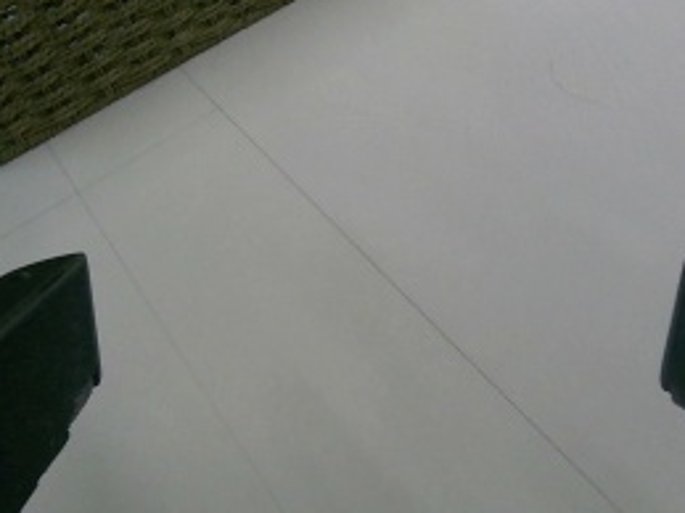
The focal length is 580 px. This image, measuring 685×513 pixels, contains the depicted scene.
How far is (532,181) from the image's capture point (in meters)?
0.277

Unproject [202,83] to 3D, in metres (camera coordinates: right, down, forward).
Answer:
(-0.085, -0.105, 0.341)

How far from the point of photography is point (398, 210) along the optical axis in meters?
0.277

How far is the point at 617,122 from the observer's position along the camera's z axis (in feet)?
0.950

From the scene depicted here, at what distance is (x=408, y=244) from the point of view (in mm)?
266

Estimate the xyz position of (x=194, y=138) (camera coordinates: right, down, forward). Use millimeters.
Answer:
(-83, -66, 316)

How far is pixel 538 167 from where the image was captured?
0.281 m

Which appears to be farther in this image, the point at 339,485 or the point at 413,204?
the point at 413,204

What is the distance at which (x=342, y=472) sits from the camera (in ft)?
0.709

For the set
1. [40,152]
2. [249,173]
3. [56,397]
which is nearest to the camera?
[56,397]

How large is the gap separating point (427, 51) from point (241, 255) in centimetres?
16.6

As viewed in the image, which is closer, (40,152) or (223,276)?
(223,276)

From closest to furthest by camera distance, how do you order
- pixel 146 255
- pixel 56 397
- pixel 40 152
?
pixel 56 397 → pixel 146 255 → pixel 40 152

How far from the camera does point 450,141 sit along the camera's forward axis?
29.6 cm

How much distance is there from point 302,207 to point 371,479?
0.428ft

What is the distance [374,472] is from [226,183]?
6.32 inches

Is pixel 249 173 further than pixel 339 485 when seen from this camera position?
Yes

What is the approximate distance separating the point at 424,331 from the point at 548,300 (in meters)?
0.054

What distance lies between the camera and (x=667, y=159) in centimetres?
27.5

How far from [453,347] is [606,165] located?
121 millimetres

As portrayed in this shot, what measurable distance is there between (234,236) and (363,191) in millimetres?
67

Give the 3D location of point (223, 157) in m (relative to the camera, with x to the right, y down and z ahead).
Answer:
(-0.064, -0.054, 0.307)

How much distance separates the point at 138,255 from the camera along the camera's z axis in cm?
27.9
